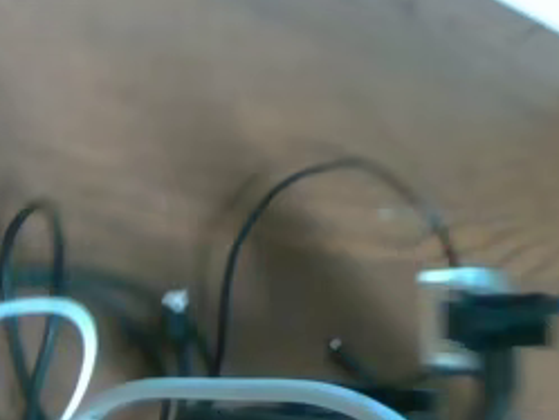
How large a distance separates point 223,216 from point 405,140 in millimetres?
208

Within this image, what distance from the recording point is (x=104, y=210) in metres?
0.450

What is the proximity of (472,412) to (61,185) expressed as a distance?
26.0cm

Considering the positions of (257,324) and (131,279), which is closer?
(131,279)

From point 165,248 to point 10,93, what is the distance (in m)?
0.119

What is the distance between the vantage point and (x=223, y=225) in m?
0.493

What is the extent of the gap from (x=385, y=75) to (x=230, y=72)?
165 mm

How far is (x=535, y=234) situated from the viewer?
2.311ft

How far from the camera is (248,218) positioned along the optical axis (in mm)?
507

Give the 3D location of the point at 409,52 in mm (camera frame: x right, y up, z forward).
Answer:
(123, 149, 681)

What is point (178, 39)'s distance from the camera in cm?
52.4

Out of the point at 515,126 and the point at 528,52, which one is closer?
the point at 515,126

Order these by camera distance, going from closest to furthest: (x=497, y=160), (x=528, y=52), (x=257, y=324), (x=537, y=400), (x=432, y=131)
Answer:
1. (x=257, y=324)
2. (x=537, y=400)
3. (x=432, y=131)
4. (x=497, y=160)
5. (x=528, y=52)

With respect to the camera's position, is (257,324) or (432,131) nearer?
(257,324)

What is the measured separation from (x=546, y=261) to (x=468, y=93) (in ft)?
0.619

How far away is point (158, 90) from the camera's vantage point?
1.638ft

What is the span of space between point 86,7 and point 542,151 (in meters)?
0.496

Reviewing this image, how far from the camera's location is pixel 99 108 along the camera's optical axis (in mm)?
470

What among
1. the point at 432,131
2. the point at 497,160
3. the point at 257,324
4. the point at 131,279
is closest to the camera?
the point at 131,279

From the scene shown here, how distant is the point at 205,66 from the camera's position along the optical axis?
529 mm

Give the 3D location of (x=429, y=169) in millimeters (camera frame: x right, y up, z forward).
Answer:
(133, 36, 640)

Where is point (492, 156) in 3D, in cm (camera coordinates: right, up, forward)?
(21.2, 5.4, 70.6)

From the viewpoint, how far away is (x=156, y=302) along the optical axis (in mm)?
449
